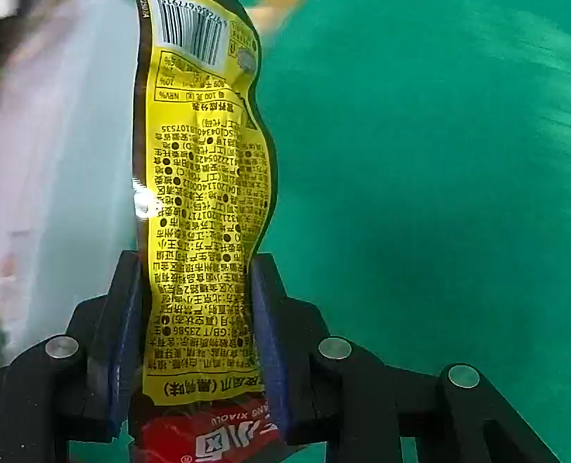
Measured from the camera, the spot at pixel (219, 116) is 0.12 meters away.
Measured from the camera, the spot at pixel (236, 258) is 0.12 meters away.
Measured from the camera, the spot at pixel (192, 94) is 0.11 meters away.
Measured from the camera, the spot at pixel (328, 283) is 0.26 meters away.
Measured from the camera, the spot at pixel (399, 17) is 0.26 meters away.
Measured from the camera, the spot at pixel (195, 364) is 0.11 meters away.
